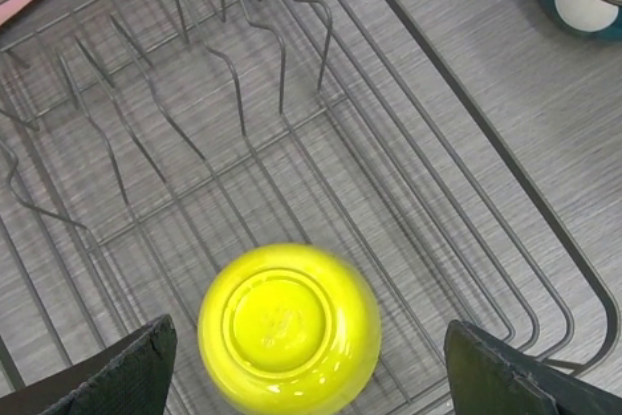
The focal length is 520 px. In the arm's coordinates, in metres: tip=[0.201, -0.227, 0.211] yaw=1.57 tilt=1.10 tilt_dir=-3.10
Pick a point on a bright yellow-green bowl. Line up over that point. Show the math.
Bright yellow-green bowl: at (289, 332)
Where the gripper would land: (335, 356)
Gap right in the image ~ -0.024 m
Gap up in the image ~ 0.012 m
Image right, in the arm's axes = (cos(yaw), sin(yaw)) = (cos(1.57), sin(1.57)) = (0.001, 1.000)
Image up, in the arm's axes = (-sin(yaw), cos(yaw)) = (-1.000, 0.001)
Move = gap right * image right + gap up * image up = -0.024 * (0.001, 1.000) + 0.012 * (-1.000, 0.001) = (-0.012, -0.024) m
Goal = tip + move = (0.201, -0.227) + (-0.012, -0.024) = (0.189, -0.251) m
Length of the move = sqrt((-0.012)**2 + (-0.024)**2) = 0.027 m
Lined up to begin with (within 0.02 m)? 0.027 >= 0.02, so no
